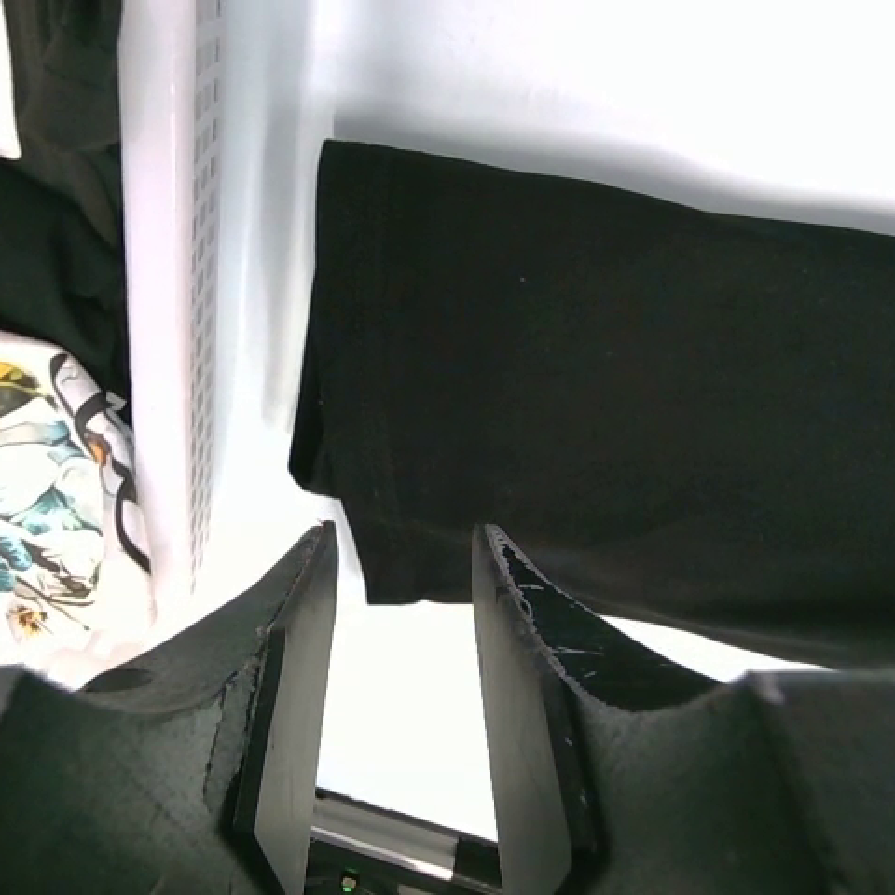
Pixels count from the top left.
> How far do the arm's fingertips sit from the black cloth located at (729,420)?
Around 138 mm
